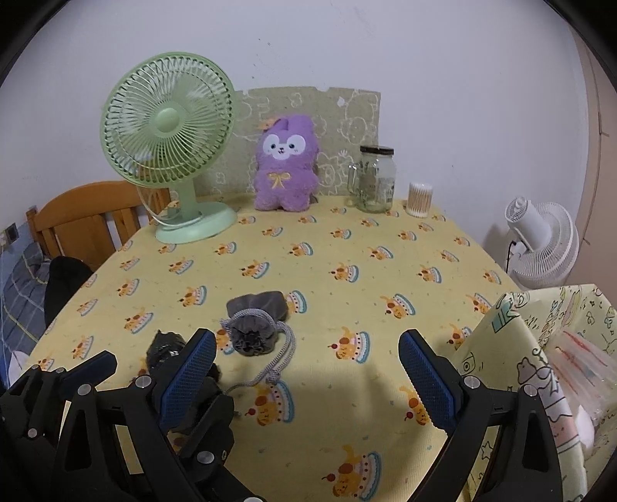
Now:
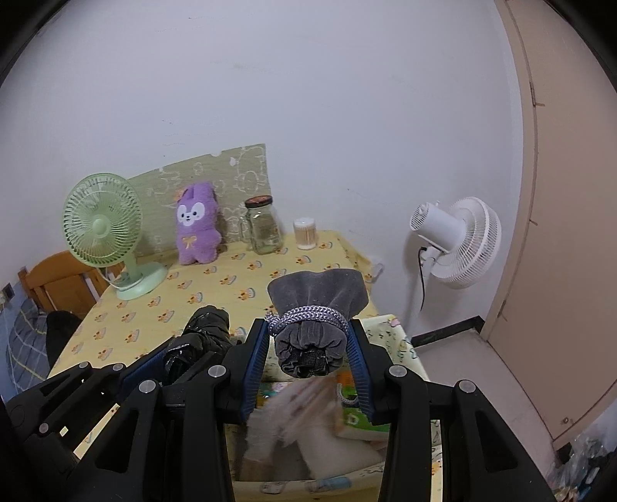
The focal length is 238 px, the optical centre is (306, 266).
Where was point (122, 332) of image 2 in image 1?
[172, 288]
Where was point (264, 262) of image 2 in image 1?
[379, 221]
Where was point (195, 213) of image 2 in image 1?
[292, 146]
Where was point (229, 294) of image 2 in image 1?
[354, 250]
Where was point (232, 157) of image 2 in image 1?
[341, 97]
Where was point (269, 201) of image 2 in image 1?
[391, 151]
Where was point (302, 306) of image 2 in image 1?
moved
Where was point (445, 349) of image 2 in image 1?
hidden
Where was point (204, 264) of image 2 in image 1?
[293, 212]
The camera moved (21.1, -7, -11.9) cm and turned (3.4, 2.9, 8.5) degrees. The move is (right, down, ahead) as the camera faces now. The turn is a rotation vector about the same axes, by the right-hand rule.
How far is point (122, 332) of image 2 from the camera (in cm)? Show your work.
Same point in image 1: (172, 288)
Lens distortion: too large to triangulate
Depth by eye ≈ 38.1 cm
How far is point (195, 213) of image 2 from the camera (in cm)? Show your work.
Same point in image 1: (292, 146)
Lens distortion: too large to triangulate
Depth by eye ≈ 57.6 cm
